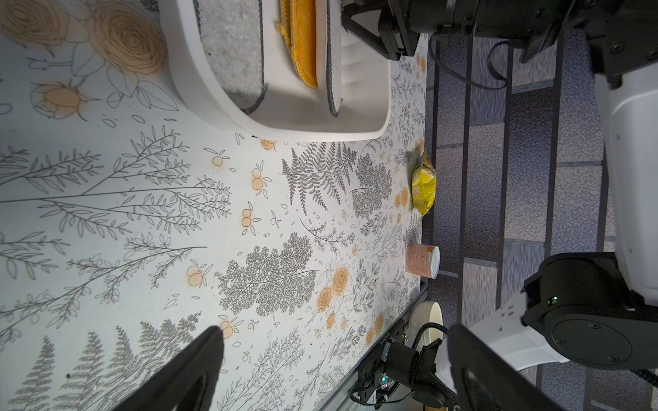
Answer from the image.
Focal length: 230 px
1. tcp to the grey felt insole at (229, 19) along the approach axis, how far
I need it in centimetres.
~17.4 cm
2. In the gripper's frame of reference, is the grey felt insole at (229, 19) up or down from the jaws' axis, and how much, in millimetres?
130 mm up
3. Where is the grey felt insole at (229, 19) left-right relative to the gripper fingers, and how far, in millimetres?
85 mm to the left
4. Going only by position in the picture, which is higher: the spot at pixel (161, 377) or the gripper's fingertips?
the gripper's fingertips
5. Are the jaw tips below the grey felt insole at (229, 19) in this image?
yes
